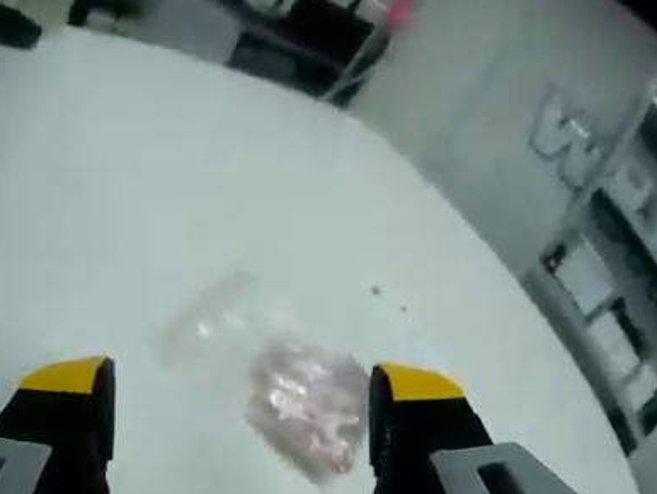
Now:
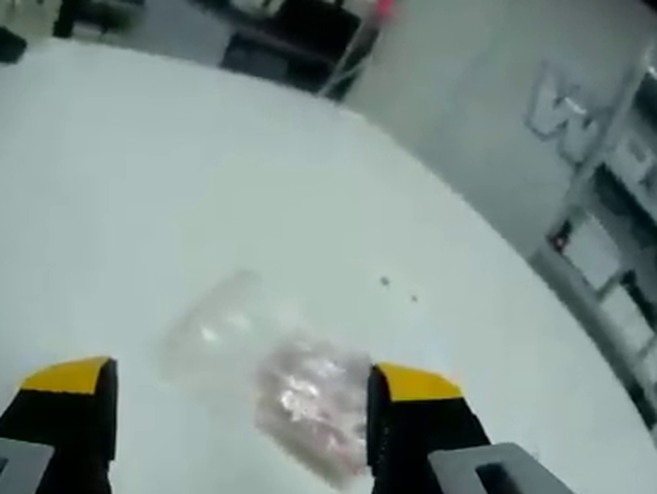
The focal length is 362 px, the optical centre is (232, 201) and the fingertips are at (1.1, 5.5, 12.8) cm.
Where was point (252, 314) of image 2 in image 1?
[247, 314]
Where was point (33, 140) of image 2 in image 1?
[45, 128]
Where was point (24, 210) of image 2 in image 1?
[33, 198]
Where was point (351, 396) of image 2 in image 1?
[336, 397]
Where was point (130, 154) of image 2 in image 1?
[139, 148]
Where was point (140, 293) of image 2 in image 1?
[141, 287]
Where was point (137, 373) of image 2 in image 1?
[135, 367]
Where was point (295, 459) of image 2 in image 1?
[281, 456]
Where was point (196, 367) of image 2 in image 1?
[192, 360]
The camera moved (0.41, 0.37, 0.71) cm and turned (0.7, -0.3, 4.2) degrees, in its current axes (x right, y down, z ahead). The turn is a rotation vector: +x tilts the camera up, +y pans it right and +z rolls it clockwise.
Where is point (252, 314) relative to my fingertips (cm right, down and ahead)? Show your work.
In image 1: (247, 314)
Lens distortion: small
With the camera's turn undone = (247, 314) rotated by (-0.7, 0.3, -4.2) degrees = (257, 317)
Shift in x = 257 - 252 = 5 px, too small to triangulate
Depth by eye ≈ 20.3 cm
Right of the camera ≈ 1.2 cm
Down from the camera ≈ 6.6 cm
From the fingertips = (right, down, depth) - fingertips = (1.2, 6.6, 20.3) - (1.1, 5.5, 12.8) = (0.1, 1.1, 7.5) cm
Between the fingers? no
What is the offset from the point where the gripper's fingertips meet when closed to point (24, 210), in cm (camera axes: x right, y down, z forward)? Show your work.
In image 1: (33, 198)
Lens distortion: too large to triangulate
Depth by eye ≈ 18.8 cm
Right of the camera ≈ -12.2 cm
Down from the camera ≈ 0.5 cm
From the fingertips = (right, down, depth) - fingertips = (-12.2, 0.5, 18.8) - (1.1, 5.5, 12.8) = (-13.3, -5.0, 6.0) cm
Between the fingers? no
